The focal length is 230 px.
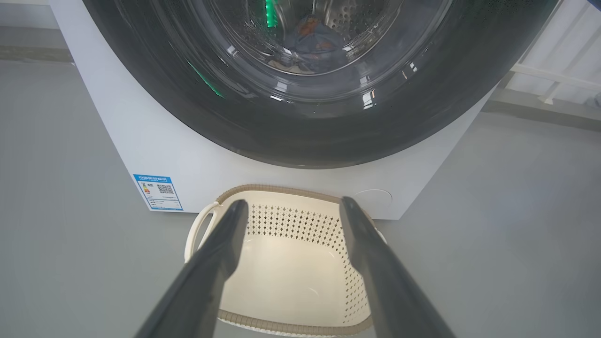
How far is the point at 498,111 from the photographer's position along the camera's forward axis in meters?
1.143

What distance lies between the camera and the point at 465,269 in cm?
47.9

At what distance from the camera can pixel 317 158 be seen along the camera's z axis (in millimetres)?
332

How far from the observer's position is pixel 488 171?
0.778 meters

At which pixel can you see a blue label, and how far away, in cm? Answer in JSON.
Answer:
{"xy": [157, 192], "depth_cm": 42.5}

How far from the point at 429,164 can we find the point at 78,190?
2.457 feet

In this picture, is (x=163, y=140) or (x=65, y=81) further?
(x=65, y=81)

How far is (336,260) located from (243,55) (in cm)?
40.3

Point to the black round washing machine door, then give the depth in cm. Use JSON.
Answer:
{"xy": [301, 135], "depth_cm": 31.1}

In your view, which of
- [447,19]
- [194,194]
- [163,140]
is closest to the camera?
[447,19]

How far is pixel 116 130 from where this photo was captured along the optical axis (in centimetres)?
32.6

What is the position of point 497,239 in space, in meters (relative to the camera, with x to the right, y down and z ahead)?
(0.495, 0.189, 0.552)

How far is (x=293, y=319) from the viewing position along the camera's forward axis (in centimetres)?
37.1

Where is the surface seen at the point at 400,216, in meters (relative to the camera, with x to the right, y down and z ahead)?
(0.235, 0.121, 0.531)

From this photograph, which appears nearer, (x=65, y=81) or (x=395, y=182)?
(x=395, y=182)

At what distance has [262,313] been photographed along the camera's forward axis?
37.3cm

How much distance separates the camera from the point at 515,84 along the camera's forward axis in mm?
1180

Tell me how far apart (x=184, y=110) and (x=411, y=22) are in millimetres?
302

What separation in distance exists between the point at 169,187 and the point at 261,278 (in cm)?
24.2
